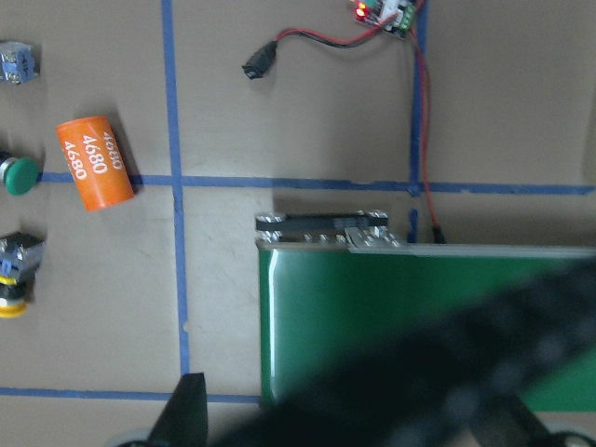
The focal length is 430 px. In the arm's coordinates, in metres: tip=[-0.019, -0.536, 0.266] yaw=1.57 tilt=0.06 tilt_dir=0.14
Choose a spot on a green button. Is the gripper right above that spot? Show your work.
Green button: at (21, 174)
Going straight down, the gripper lands at: (314, 248)
Gap right in the image ~ -0.273 m
Gap up in the image ~ 0.068 m
Image right, in the arm's axes = (cos(yaw), sin(yaw)) = (cos(1.57), sin(1.57)) = (0.001, 1.000)
Image up, in the arm's axes = (-sin(yaw), cos(yaw)) = (-1.000, 0.001)
Move = gap right * image right + gap up * image up = -0.273 * (0.001, 1.000) + 0.068 * (-1.000, 0.001) = (-0.068, -0.273) m
Goal = tip + move = (-0.019, -0.536) + (-0.068, -0.273) = (-0.087, -0.809) m
Length of the move = sqrt((-0.068)**2 + (-0.273)**2) = 0.281 m
Lined up (within 0.02 m)? 0.281 >= 0.02, so no
